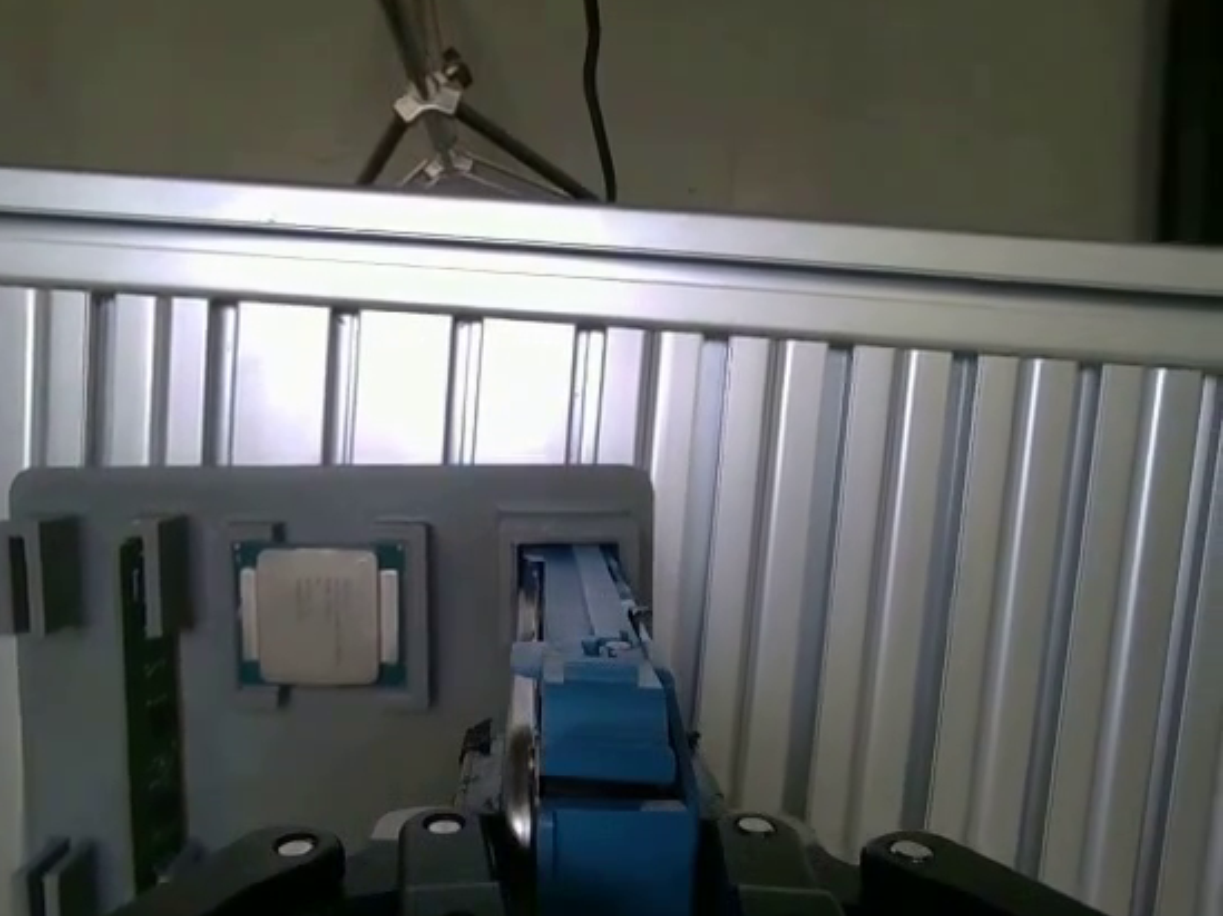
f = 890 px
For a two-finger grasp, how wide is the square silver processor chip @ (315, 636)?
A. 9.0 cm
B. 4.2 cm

B

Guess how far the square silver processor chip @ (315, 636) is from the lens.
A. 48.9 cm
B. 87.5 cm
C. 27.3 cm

C

